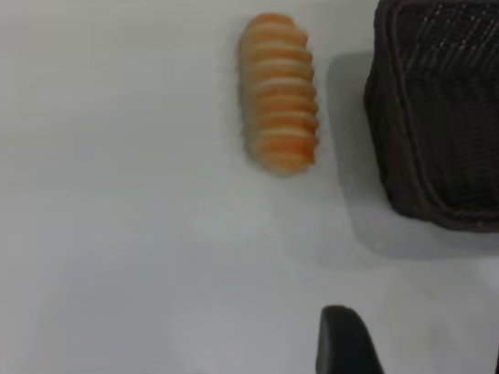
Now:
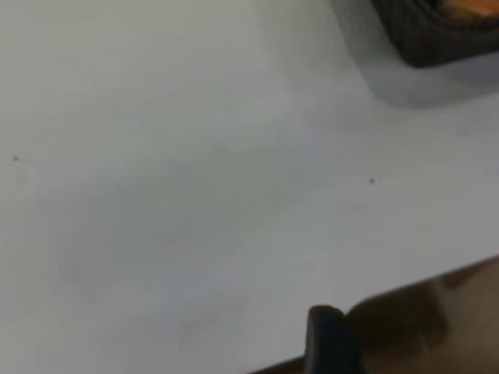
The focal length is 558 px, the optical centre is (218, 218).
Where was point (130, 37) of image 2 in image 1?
[127, 116]
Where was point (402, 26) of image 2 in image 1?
[398, 184]
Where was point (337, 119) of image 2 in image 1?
[316, 251]
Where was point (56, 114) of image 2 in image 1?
[32, 183]
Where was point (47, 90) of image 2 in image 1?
[28, 154]
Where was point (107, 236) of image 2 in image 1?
[59, 329]
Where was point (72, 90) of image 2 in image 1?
[55, 160]
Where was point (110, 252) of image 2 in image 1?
[59, 349]
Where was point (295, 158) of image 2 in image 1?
[268, 284]
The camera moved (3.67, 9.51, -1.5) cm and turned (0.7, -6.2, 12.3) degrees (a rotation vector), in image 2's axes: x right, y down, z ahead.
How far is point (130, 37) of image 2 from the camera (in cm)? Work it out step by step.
Same point in image 1: (127, 116)
Lens distortion: small
With the camera's turn undone = (127, 116) rotated by (-0.7, 6.2, -12.3) degrees = (169, 139)
Shift in y = 139 - 37 = 102 px
Pixels from centre = 139 - 218 = -79 px
Depth = (focal length * move down - pixels from centre * move ahead) / shift = (558 * 9.51 - (-79) * (-1.5)) / 102 = (5306.58 - 118.5) / 102 = 5188.08 / 102 = 50.9 cm
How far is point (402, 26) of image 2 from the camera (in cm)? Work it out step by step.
Same point in image 1: (398, 184)
Lens distortion: small
With the camera's turn undone = (398, 184) rotated by (-0.7, 6.2, -12.3) degrees = (455, 144)
Shift in y = 144 - 26 = 118 px
Pixels from centre = 144 - 218 = -74 px
Depth = (focal length * move down - pixels from centre * move ahead) / shift = (558 * 9.51 - (-74) * (-1.5)) / 118 = (5306.58 - 111) / 118 = 5195.58 / 118 = 44.0 cm
